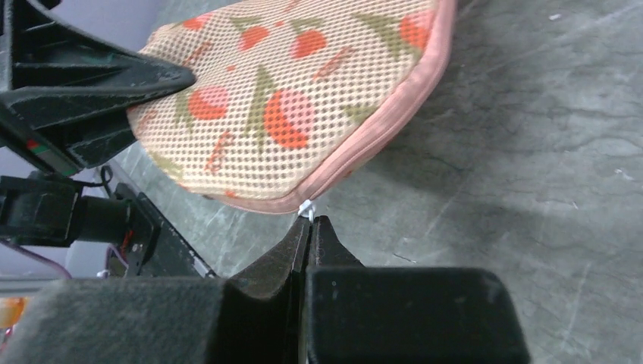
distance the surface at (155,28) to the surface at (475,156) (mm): 687
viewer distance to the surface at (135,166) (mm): 542
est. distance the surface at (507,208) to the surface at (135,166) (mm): 559
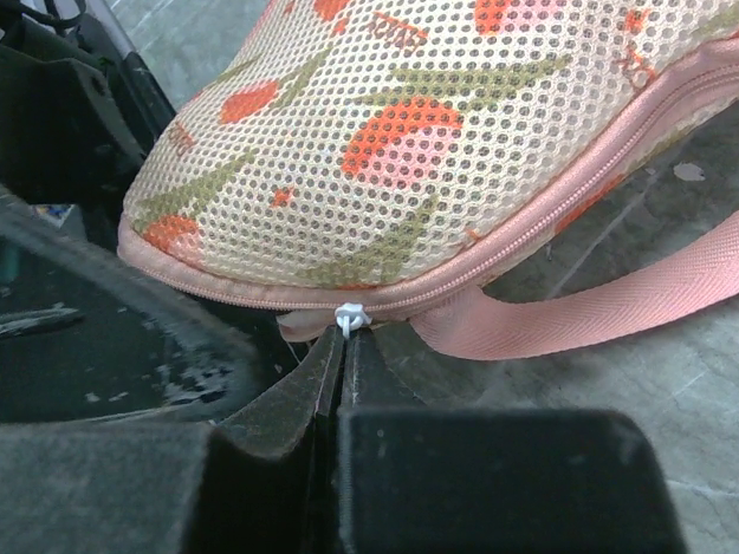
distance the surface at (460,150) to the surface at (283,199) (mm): 46
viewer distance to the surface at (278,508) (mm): 50
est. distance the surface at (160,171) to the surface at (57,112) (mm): 58
